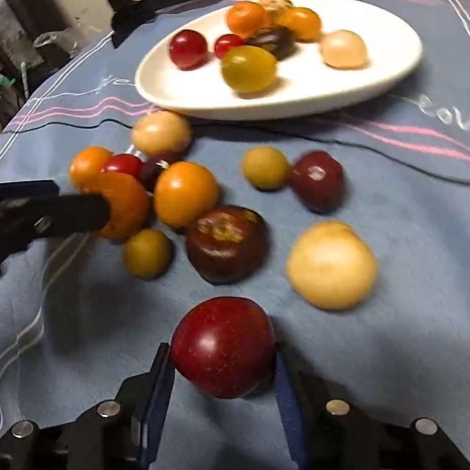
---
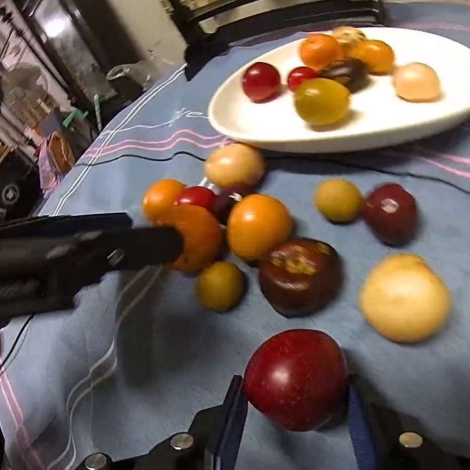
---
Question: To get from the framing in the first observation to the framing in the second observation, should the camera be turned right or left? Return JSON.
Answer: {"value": "left"}

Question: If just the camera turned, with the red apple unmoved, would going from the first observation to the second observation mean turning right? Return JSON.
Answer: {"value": "no"}

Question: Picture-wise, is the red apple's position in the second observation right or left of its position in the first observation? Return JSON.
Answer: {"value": "right"}

